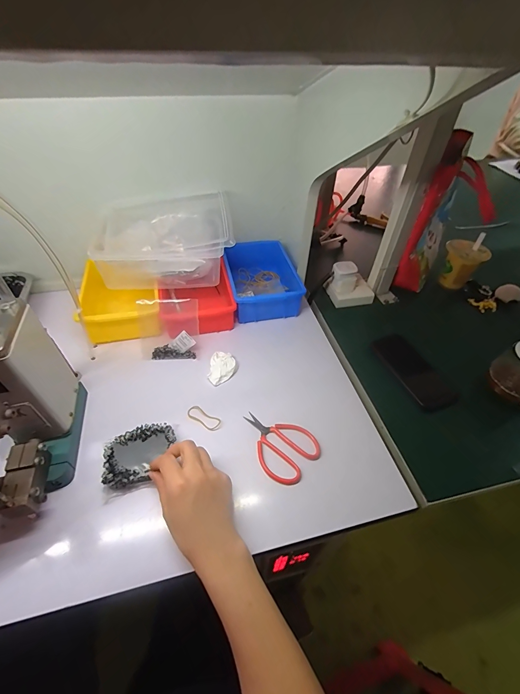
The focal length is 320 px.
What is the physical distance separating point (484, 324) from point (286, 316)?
2.111ft

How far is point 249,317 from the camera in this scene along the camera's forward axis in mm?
612

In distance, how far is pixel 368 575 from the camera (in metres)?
1.033

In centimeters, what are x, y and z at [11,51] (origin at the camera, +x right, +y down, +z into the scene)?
(-10.3, -12.3, 13.3)

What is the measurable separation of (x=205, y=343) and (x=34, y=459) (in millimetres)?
300

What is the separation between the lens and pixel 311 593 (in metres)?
0.970

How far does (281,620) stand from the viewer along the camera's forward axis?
31.6cm

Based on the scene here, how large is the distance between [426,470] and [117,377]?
80.5cm

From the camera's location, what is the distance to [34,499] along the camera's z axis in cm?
35.4

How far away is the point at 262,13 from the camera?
0.944 feet

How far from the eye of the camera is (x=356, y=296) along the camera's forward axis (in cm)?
70.6

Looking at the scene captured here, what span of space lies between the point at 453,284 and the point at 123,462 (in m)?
0.782

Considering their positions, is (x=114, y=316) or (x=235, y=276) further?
(x=235, y=276)

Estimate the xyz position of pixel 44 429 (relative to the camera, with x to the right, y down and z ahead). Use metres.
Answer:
(-0.267, 0.102, 0.395)

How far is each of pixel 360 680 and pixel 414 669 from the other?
130 mm

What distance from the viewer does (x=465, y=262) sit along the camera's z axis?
0.717 meters

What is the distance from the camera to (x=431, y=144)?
1.699 ft

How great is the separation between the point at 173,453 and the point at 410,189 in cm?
58.9

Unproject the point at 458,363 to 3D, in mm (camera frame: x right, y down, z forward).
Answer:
(586, 48, 942)

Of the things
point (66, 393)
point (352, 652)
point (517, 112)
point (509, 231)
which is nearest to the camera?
point (66, 393)

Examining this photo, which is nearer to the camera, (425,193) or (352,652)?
(425,193)

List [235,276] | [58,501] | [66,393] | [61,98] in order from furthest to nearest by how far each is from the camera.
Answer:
[235,276] → [61,98] → [66,393] → [58,501]
